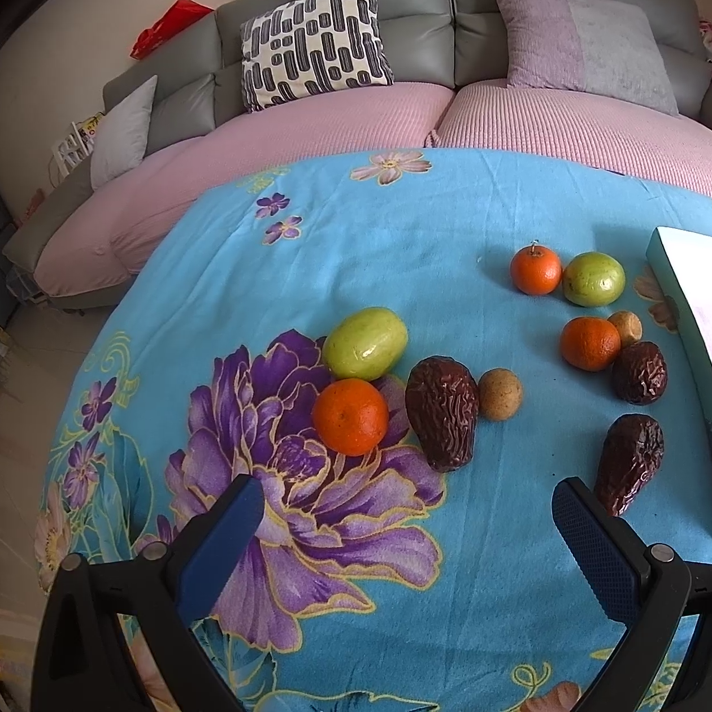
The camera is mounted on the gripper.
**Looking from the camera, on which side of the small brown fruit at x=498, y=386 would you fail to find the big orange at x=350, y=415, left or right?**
right

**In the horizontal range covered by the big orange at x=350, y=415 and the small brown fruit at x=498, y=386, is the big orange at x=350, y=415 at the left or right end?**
left

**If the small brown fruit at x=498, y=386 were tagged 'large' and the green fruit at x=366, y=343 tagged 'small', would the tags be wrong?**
yes

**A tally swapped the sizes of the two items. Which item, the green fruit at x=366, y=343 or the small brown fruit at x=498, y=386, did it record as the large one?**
the small brown fruit

